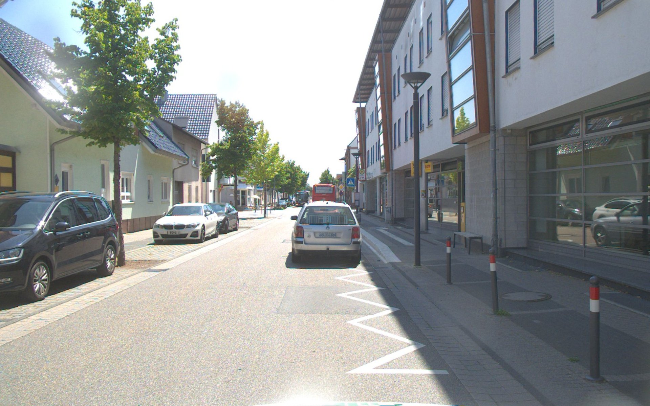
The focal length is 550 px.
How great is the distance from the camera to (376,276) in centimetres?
1124

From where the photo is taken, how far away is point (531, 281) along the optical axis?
9.64m

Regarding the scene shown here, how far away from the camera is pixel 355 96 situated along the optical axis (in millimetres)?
59933

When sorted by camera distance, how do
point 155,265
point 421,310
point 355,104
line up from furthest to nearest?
point 355,104, point 155,265, point 421,310

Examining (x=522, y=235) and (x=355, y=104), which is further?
(x=355, y=104)

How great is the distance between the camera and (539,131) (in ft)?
43.6

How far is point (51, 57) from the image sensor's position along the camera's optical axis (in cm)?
1244

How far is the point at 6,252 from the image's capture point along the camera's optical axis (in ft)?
26.8

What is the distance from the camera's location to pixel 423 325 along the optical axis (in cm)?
697

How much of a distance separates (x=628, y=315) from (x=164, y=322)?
585 centimetres

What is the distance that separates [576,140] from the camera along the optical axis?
1124cm

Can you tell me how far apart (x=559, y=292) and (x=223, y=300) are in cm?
521

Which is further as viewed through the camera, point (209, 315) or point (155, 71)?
point (155, 71)

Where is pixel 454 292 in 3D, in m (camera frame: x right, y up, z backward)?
(2.06, -1.48, -9.12)

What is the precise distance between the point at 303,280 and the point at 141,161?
20431 millimetres

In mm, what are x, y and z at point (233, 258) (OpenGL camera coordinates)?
(-2606, -1513, -14678)

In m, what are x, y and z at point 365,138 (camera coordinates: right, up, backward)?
(3.42, 5.68, -53.60)

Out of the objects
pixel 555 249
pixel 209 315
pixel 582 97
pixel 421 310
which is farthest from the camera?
pixel 555 249

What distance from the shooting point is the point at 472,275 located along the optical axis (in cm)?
1079

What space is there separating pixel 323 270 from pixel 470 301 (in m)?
4.23

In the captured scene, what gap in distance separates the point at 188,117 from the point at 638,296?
1781 inches

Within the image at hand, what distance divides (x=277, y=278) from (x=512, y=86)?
684cm

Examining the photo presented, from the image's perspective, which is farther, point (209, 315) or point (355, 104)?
point (355, 104)
